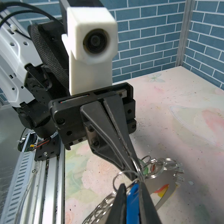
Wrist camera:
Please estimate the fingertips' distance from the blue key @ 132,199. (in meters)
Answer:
0.022 m
